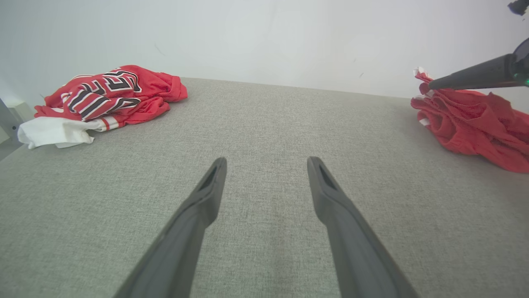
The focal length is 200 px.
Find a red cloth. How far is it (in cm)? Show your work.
Position in the image: (476, 125)
Edge pixels: (462, 153), (482, 93)
Span in pixels = √((482 - 462)² + (153 - 93)²) = 63 px
Real span ≈ 7.9 cm
Distance = focal length × real span / span in pixels = 200 × 7.9 / 63 = 25.1 cm
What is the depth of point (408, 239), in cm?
17.6
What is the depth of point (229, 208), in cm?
18.7
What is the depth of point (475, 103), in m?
0.246
